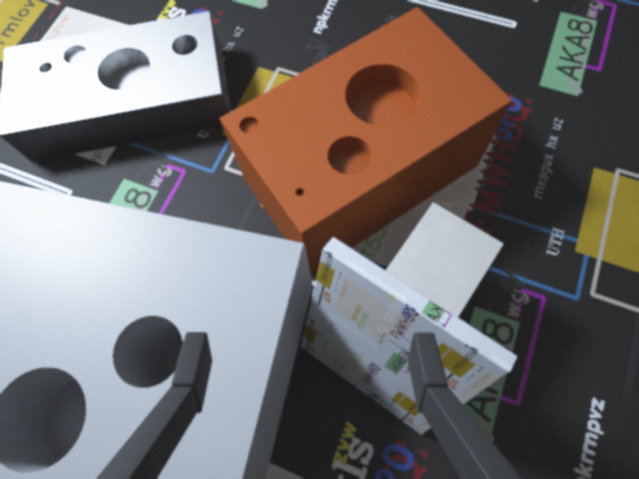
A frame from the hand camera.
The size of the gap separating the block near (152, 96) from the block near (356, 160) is 1.7in.
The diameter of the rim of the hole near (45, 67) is 0.4in.
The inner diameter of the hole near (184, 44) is 0.7in.
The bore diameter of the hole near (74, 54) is 0.7in.
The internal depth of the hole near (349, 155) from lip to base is 0.4in.
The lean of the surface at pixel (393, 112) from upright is 90 deg.
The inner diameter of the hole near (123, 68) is 1.5in.
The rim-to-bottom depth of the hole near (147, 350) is 2.2in.
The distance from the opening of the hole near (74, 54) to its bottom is 0.2in.
